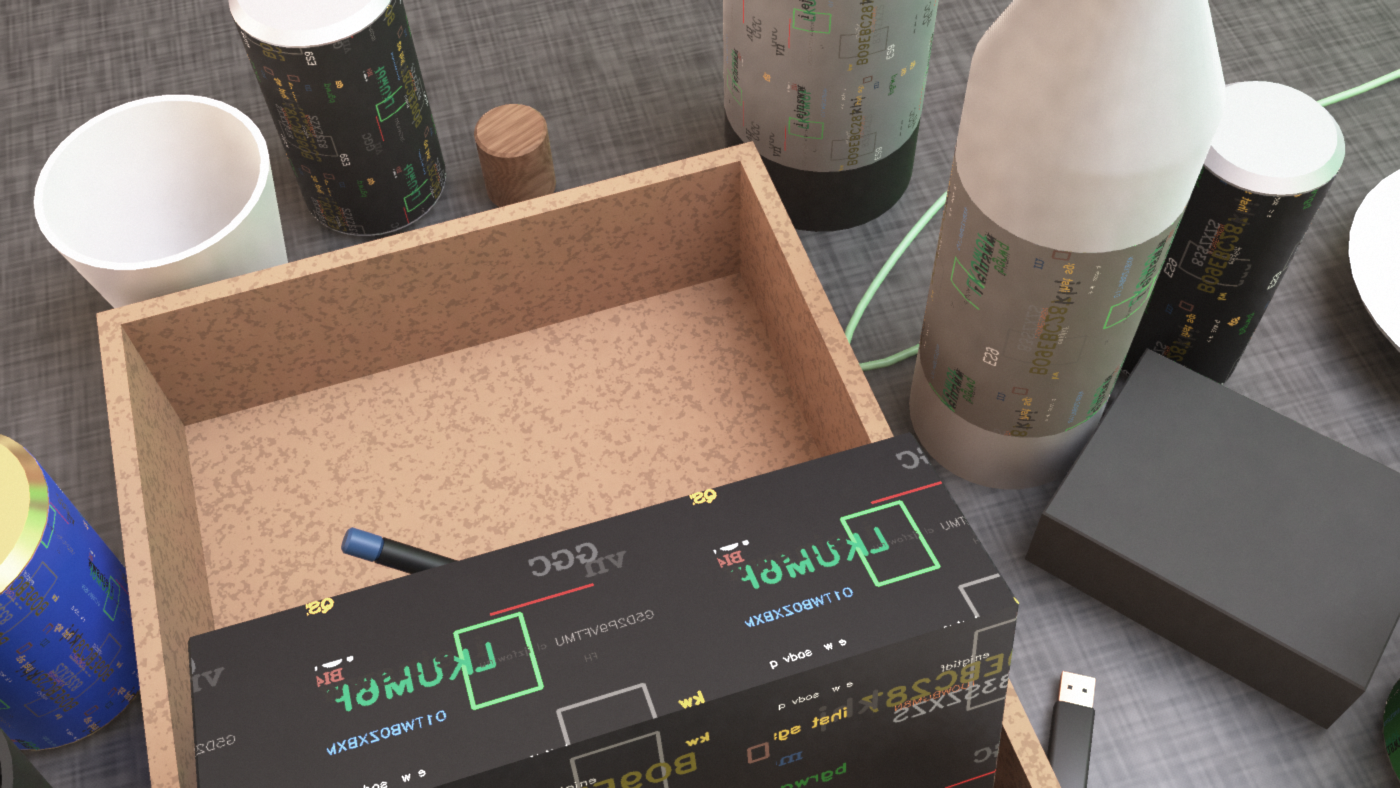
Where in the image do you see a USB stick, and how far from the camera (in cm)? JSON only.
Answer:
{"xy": [1072, 730], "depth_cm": 50.0}

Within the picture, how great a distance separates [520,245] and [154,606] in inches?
7.65

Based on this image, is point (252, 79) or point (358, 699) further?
point (252, 79)

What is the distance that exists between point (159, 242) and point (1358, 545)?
495mm

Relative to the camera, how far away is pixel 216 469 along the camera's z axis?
573 millimetres

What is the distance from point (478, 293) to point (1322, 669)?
344mm

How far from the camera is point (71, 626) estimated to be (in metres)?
0.47

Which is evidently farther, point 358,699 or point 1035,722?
point 1035,722

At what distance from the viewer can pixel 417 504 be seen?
1.844ft

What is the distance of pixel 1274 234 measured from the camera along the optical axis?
1.613 ft

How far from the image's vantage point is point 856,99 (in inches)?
22.40

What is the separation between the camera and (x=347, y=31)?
54.4 cm

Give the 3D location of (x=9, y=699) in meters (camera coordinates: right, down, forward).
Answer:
(-0.231, 0.102, 0.471)

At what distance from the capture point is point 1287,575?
0.50 meters

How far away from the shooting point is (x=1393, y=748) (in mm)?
492

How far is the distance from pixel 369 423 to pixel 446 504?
0.172 ft

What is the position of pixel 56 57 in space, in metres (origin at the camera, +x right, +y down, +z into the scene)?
(-0.324, -0.169, 0.711)

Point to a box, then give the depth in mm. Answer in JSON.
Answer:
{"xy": [1233, 537], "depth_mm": 506}

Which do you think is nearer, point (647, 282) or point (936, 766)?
point (936, 766)
